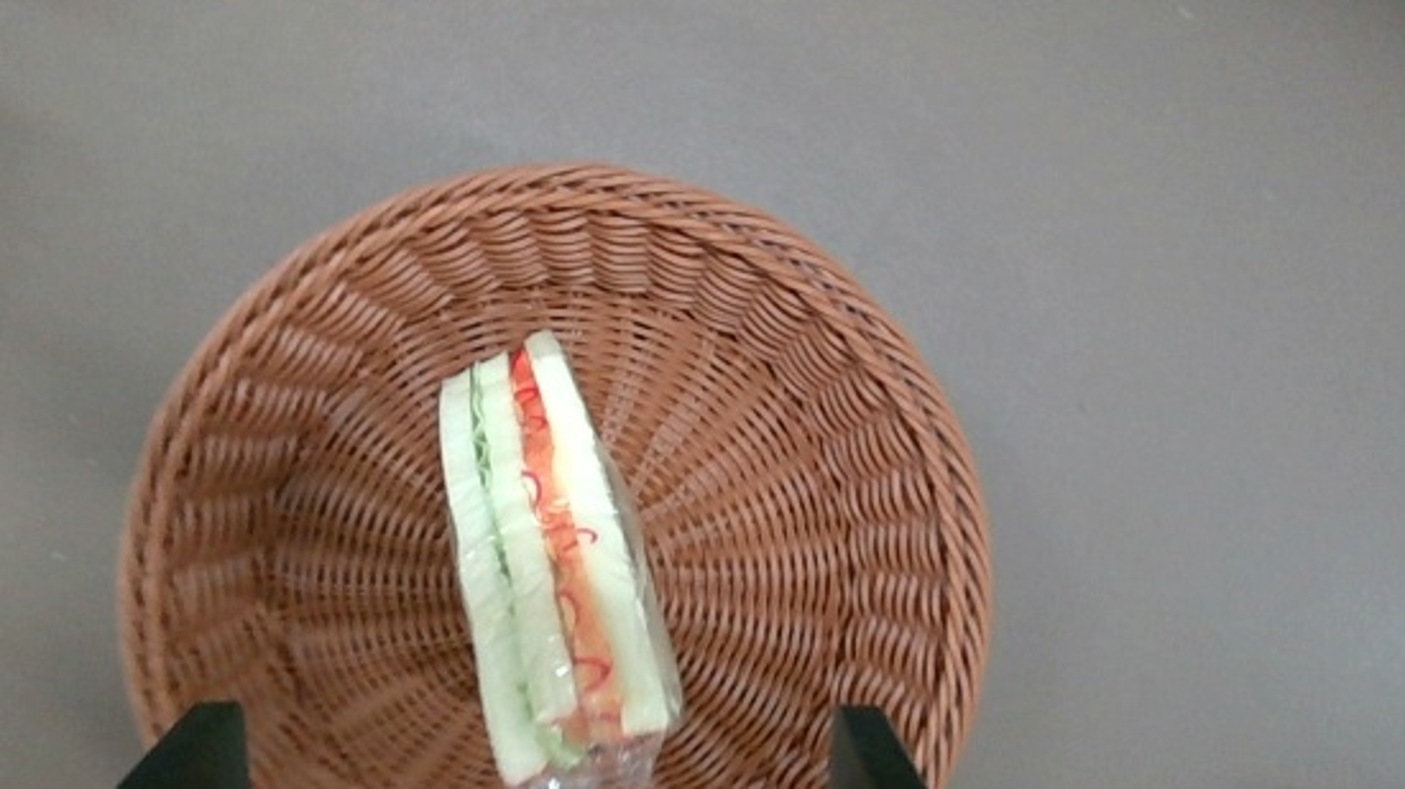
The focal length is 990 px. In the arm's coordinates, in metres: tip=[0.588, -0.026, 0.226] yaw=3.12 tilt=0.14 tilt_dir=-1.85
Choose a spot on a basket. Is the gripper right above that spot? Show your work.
Basket: at (818, 443)
Going straight down, the gripper lands at: (559, 579)
Error right in the image ≈ 0.096 m
Error up in the image ≈ 0.031 m
Image right, in the arm's axes = (cos(yaw), sin(yaw)) = (cos(3.12), sin(3.12)) = (-1.000, 0.022)
Image up, in the arm's axes = (-sin(yaw), cos(yaw)) = (-0.022, -1.000)
Move = error right × image right + error up × image up = 0.096 × (-1.000, 0.022) + 0.031 × (-0.022, -1.000) = (-0.097, -0.029) m
Target = tip + move = (0.588, -0.026) + (-0.097, -0.029) = (0.491, -0.055) m
Distance to move = √((-0.097)² + (-0.029)²) = 0.101 m
Lined up (within 0.02 m)? 0.101 ≥ 0.02, so no
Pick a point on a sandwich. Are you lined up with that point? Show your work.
Sandwich: at (553, 557)
Going straight down, the gripper lands at: (559, 579)
Error right in the image ≈ -0.002 m
Error up in the image ≈ 0.005 m
Image right, in the arm's axes = (cos(yaw), sin(yaw)) = (cos(3.12), sin(3.12)) = (-1.000, 0.022)
Image up, in the arm's axes = (-sin(yaw), cos(yaw)) = (-0.022, -1.000)
Move = error right × image right + error up × image up = -0.002 × (-1.000, 0.022) + 0.005 × (-0.022, -1.000) = (0.002, -0.005) m
Target = tip + move = (0.588, -0.026) + (0.002, -0.005) = (0.590, -0.031) m
Distance to move = √(0.002² + (-0.005)²) = 0.005 m
Lined up (within 0.02 m)? 0.005 < 0.02, so yes
